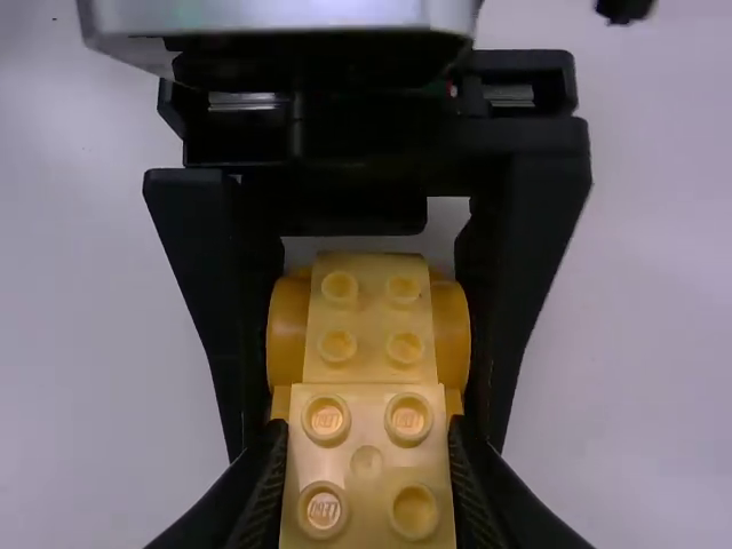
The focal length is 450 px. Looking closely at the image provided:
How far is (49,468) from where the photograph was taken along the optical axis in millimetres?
127

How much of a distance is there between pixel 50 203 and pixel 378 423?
0.573 feet

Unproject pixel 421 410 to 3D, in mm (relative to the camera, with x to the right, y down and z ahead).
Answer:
(11, 27, 92)

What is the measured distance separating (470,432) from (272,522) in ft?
0.131

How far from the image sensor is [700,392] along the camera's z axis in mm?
145

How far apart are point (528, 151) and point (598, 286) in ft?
0.305

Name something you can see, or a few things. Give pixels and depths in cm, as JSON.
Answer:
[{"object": "yellow lego build", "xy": [366, 315], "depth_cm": 10.9}, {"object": "studded yellow block", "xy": [370, 463], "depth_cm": 8.8}]

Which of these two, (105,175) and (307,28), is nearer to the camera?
(307,28)

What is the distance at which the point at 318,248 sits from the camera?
175 millimetres

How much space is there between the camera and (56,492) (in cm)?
12.3

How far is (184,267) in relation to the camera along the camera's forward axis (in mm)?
104

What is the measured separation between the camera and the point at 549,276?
105mm

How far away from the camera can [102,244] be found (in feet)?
0.570

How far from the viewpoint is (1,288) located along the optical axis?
16.1 centimetres

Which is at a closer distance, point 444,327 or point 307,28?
point 307,28

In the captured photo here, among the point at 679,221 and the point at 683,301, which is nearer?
the point at 683,301

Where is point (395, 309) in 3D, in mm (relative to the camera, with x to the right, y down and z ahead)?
(7, 7, 109)
